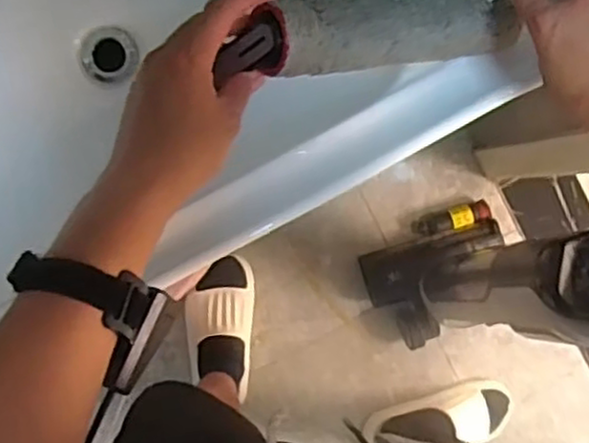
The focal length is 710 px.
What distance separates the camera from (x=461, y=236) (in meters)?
1.401

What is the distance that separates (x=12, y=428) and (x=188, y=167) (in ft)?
0.591

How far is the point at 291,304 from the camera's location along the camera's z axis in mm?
1407

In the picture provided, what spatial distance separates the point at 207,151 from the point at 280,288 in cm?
97.0

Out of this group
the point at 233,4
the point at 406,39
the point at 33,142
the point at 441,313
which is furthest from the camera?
the point at 441,313

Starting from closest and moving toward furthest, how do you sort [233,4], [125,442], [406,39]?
[233,4] → [406,39] → [125,442]

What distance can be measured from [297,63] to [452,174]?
39.79 inches

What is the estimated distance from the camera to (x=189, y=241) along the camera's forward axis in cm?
62.0

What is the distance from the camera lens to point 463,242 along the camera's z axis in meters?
1.400

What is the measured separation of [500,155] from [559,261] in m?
0.686

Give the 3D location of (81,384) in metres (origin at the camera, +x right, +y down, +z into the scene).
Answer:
(-0.116, 0.089, 0.383)

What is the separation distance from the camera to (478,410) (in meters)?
1.414

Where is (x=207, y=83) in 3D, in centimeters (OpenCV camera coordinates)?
(-5.5, -8.7, 44.6)

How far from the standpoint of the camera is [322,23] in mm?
492

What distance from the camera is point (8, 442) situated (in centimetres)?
34.1

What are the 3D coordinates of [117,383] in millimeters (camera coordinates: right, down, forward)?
(-109, 99, 433)

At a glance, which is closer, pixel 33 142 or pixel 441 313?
pixel 33 142

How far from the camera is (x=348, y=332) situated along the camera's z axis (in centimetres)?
139.6

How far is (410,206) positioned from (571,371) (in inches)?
18.07

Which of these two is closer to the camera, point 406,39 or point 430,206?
point 406,39

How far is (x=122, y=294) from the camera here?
403 millimetres

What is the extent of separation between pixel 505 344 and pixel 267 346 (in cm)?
46.8
